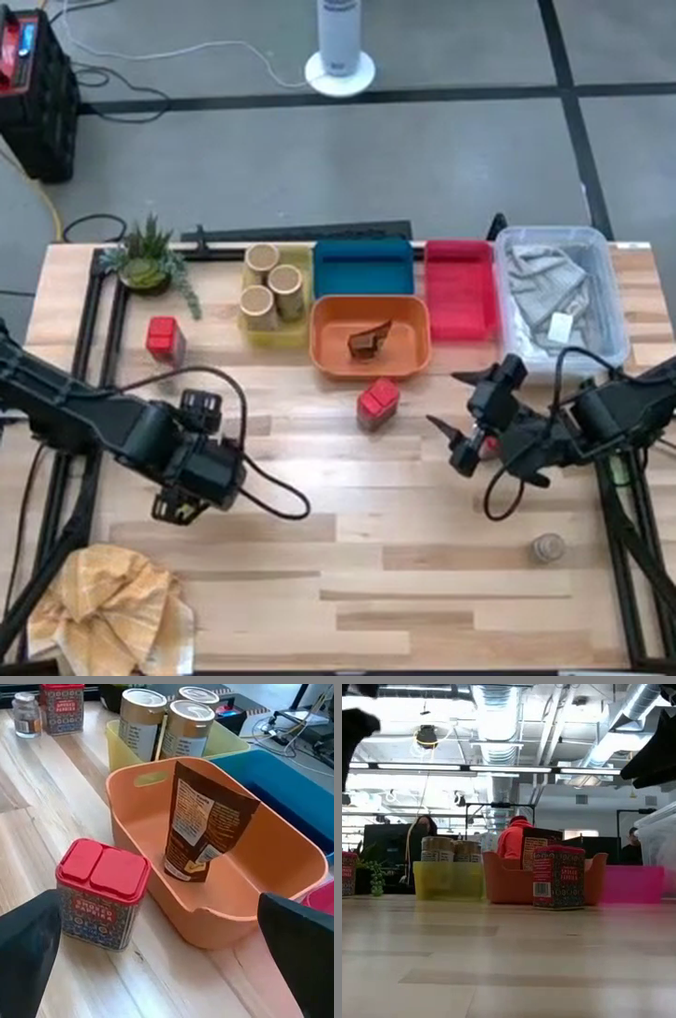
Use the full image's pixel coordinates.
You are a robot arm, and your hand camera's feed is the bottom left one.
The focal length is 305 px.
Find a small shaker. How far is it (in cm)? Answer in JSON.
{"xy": [25, 714], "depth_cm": 46.8}
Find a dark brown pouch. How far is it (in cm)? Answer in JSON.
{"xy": [201, 822], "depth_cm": 27.8}
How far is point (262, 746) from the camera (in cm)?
258.6
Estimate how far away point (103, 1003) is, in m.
0.233
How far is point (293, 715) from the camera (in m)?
2.822
